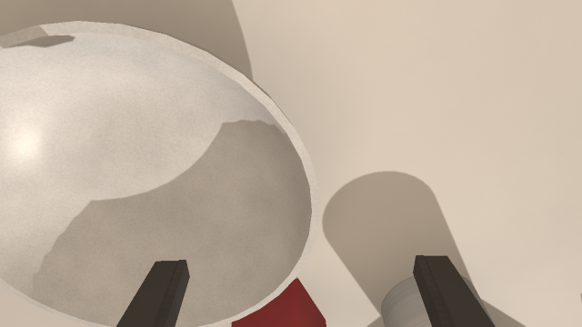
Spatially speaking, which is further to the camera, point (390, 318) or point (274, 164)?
point (390, 318)

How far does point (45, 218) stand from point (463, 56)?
183 mm

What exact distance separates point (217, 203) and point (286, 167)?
4.5 cm

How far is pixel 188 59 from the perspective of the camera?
130 millimetres

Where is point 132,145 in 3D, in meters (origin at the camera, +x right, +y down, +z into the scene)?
(-0.065, -0.007, 0.164)

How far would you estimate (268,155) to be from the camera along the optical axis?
0.520 feet

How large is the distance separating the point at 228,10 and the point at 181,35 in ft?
0.065

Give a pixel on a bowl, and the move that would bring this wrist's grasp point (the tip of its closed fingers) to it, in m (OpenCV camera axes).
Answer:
(145,175), offset (-0.066, -0.025, 0.054)

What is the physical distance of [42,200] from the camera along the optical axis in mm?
167

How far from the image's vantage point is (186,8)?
0.141 m

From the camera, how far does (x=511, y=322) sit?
23.9 centimetres

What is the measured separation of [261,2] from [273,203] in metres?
0.079

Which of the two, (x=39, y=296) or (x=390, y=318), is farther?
(x=390, y=318)

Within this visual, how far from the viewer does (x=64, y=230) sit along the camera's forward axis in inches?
6.86

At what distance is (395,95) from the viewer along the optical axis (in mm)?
161

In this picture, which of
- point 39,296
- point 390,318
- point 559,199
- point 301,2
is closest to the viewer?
point 301,2

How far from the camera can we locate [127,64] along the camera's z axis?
0.461 ft

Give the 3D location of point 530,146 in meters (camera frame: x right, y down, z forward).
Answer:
(0.105, -0.007, 0.175)
